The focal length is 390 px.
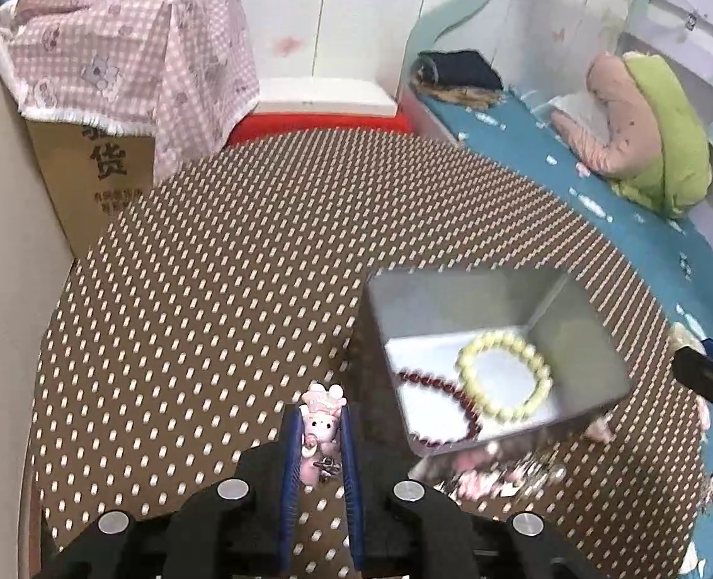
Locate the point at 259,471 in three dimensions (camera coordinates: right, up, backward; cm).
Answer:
(-2.2, -4.3, -8.3)

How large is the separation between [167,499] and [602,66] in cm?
185.4

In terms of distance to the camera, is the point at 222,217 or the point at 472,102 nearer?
the point at 222,217

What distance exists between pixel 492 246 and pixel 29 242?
1.062 metres

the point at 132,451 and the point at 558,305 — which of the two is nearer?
the point at 132,451

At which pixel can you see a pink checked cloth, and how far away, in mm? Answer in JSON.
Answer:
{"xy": [121, 61], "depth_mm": 623}

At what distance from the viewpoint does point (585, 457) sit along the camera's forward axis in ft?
0.730

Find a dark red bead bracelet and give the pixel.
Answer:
(442, 398)

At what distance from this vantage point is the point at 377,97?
1.417m

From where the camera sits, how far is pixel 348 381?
23.5 cm

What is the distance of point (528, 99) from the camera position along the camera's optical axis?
1586mm

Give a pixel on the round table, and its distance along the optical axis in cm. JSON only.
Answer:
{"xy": [209, 287], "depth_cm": 26.5}

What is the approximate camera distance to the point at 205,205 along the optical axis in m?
0.326

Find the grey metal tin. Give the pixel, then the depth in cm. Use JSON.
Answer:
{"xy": [455, 287], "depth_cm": 22.5}

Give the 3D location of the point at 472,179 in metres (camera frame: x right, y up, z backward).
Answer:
(0.136, 0.129, -0.428)

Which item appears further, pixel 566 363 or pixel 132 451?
pixel 566 363

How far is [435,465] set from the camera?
161 millimetres

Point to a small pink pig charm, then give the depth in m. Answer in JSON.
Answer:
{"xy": [320, 432], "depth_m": 0.116}

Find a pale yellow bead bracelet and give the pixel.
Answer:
(505, 376)

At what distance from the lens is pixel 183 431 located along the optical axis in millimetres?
195

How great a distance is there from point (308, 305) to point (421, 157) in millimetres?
262

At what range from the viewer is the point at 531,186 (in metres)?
0.447

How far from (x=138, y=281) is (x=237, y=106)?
3.707 ft
